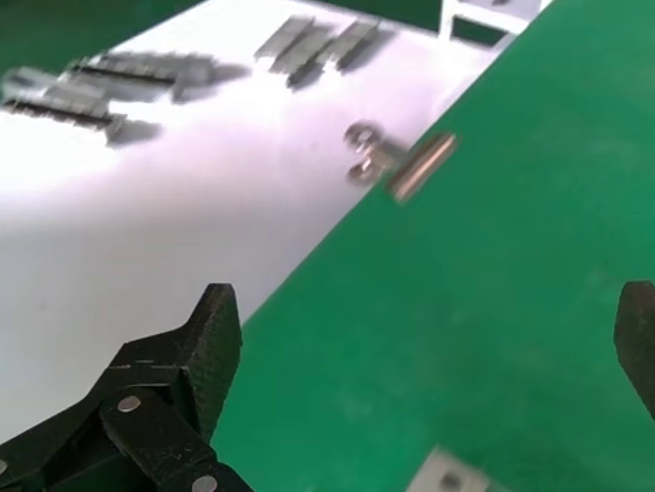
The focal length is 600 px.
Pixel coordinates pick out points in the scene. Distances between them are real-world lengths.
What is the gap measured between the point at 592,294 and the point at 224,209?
330mm

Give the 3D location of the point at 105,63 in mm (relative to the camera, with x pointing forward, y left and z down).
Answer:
(695, 245, -202)

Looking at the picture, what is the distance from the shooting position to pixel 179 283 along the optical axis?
1.563 ft

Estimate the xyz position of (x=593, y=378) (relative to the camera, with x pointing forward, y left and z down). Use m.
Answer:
(0.272, -0.127, 0.063)

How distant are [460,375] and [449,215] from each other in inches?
4.44

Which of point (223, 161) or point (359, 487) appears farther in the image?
point (223, 161)

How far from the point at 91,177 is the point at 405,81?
1.156ft

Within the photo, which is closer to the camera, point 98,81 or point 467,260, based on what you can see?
point 467,260

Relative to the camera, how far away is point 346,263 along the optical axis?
0.329 m

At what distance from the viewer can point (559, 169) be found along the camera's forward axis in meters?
0.384

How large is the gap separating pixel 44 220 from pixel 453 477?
17.08 inches

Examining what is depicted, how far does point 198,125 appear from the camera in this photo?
63.4cm

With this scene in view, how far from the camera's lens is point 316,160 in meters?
0.585

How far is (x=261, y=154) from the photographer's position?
0.595m

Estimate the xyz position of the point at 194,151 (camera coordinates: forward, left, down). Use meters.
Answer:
(0.600, 0.128, -0.091)

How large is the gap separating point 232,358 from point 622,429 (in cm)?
19.4

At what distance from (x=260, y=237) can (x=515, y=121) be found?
226 millimetres

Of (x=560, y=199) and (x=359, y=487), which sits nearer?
(x=359, y=487)

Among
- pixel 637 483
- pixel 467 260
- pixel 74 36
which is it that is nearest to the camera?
pixel 637 483

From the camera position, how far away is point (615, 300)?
1.001ft

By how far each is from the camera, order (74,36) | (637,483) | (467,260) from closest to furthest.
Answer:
(637,483) → (467,260) → (74,36)

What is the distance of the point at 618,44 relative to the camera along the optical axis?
510mm

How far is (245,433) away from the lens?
0.855ft
